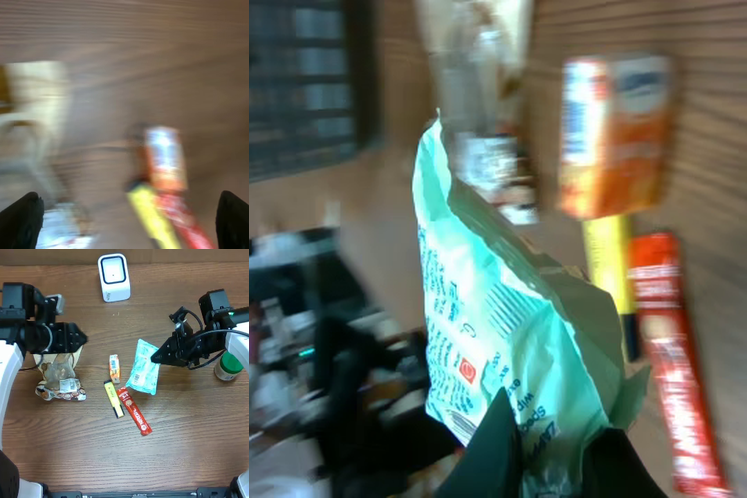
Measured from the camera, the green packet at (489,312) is 9.1 cm away.
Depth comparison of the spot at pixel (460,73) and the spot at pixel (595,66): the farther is the spot at pixel (460,73).
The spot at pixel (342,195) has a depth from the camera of 84.7 cm.
